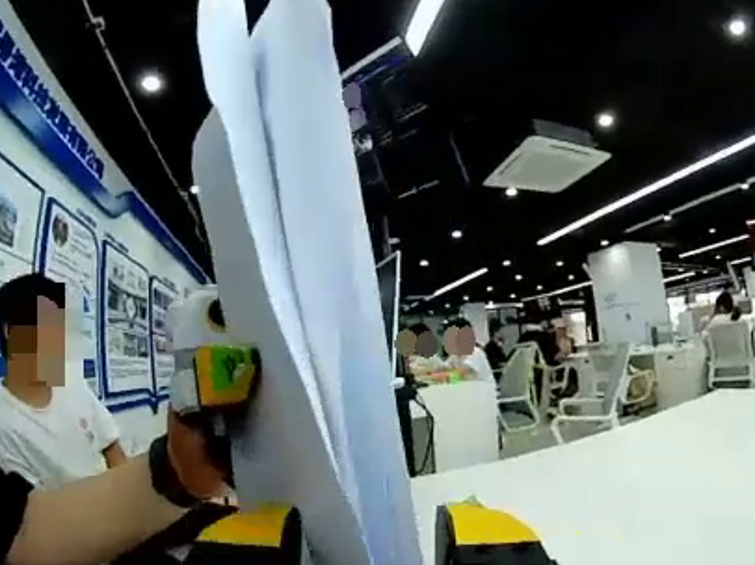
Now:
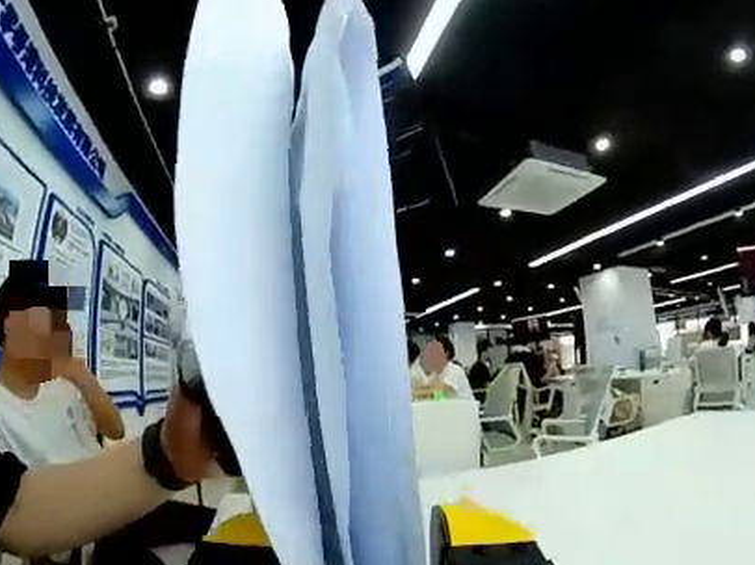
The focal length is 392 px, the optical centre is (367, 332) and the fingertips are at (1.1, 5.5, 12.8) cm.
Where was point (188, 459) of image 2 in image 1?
[198, 478]
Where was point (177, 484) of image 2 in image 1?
[189, 501]
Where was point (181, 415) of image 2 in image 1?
[183, 435]
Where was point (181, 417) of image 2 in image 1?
[183, 437]
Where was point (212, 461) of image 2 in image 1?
[220, 481]
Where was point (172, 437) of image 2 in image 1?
[178, 455]
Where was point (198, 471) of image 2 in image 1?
[209, 489]
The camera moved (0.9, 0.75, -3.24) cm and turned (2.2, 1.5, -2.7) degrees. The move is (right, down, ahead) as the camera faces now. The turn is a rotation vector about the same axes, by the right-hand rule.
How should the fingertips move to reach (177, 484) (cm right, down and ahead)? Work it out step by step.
In image 1: (189, 501)
Lens distortion: noticeable, but triangulation still works here
With the camera's turn undone = (189, 501) rotated by (-2.2, -1.5, 2.7) degrees = (165, 512)
Disparity in y = 512 - 484 = 28 px
Pixels from centre = 512 - 332 = 180 px
Depth = (focal length * move down - pixels from centre * move ahead) / disparity = (392 * 0.75 - 180 * (-3.24)) / 28 = (294 - (-583.2)) / 28 = 877.2 / 28 = 31.3 cm
Right of the camera ≈ -17.6 cm
Down from the camera ≈ 14.1 cm
Offset = (right, down, depth) - fingertips = (-17.6, 14.1, 31.3) - (1.1, 5.5, 12.8) = (-18.7, 8.6, 18.5) cm
Is that point where the fingertips would close? no
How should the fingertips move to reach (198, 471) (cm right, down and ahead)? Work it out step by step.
In image 1: (209, 489)
Lens distortion: noticeable, but triangulation still works here
With the camera's turn undone = (209, 489) rotated by (-2.2, -1.5, 2.7) degrees = (186, 501)
Disparity in y = 501 - 471 = 30 px
Pixels from centre = 501 - 332 = 169 px
Depth = (focal length * move down - pixels from centre * move ahead) / disparity = (392 * 0.75 - 169 * (-3.24)) / 30 = (294 - (-547.56)) / 30 = 841.56 / 30 = 28.1 cm
Right of the camera ≈ -13.6 cm
Down from the camera ≈ 11.2 cm
Offset = (right, down, depth) - fingertips = (-13.6, 11.2, 28.1) - (1.1, 5.5, 12.8) = (-14.7, 5.7, 15.3) cm
Is that point where the fingertips would close? no
